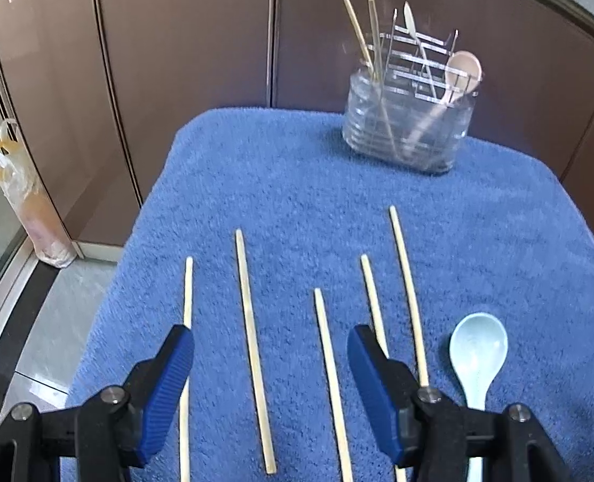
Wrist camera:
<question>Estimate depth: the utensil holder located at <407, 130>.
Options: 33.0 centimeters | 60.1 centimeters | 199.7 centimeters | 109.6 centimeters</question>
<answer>33.0 centimeters</answer>
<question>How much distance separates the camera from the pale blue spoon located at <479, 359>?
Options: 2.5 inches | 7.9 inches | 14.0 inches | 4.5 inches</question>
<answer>7.9 inches</answer>
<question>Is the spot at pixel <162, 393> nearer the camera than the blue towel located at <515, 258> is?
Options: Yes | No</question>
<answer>Yes</answer>
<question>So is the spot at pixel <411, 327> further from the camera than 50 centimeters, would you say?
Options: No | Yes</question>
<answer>No</answer>
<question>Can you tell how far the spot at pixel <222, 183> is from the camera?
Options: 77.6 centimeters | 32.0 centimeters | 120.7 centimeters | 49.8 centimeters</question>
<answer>32.0 centimeters</answer>
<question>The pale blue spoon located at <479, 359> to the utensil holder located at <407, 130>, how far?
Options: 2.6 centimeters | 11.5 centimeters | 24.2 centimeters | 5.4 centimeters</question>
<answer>24.2 centimeters</answer>
